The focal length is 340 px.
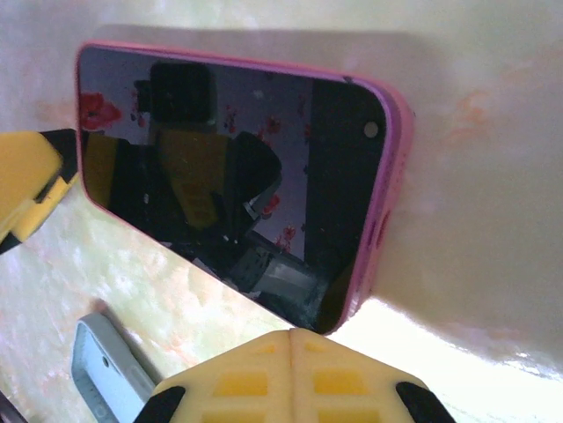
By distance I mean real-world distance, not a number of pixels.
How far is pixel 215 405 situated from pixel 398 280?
63 mm

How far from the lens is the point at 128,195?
0.14 meters

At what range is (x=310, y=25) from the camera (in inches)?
3.94

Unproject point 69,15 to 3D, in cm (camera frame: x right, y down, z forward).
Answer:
(-10.7, -9.8, 16.8)

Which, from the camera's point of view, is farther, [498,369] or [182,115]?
[182,115]

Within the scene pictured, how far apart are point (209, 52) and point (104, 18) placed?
0.07 metres

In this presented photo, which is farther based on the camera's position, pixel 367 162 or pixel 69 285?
pixel 69 285

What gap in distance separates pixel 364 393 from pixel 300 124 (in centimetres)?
6.4

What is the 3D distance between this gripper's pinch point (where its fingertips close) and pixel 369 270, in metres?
0.03

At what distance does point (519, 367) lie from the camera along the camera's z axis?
0.283 ft

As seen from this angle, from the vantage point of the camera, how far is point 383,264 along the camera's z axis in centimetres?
10.2

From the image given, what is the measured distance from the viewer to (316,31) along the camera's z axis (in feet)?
0.33

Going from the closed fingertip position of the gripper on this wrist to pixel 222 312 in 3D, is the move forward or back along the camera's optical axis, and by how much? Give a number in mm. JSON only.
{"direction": "forward", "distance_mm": 53}

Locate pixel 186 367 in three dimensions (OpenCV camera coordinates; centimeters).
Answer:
(-4.8, 7.7, 16.9)

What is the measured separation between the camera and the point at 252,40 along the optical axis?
11.2cm

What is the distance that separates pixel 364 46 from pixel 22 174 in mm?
122

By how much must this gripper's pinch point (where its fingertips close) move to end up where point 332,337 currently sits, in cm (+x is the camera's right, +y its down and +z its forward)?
(1.5, 0.6, 2.4)

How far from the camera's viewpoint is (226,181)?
0.365 feet

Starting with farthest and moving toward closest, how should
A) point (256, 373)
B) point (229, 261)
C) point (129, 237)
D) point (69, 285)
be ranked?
point (69, 285) > point (129, 237) > point (229, 261) > point (256, 373)

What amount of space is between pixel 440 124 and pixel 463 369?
0.07m

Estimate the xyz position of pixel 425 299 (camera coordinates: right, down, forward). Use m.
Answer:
(0.040, 0.025, 0.097)

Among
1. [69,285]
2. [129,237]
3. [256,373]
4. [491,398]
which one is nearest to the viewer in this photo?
[256,373]

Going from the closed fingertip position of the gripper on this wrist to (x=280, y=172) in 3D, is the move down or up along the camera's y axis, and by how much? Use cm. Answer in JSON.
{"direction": "up", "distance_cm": 4.8}

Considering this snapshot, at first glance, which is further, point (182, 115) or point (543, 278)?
point (182, 115)

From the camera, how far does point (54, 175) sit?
13.1 centimetres

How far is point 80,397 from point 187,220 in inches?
8.84

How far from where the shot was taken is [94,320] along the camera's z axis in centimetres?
19.9
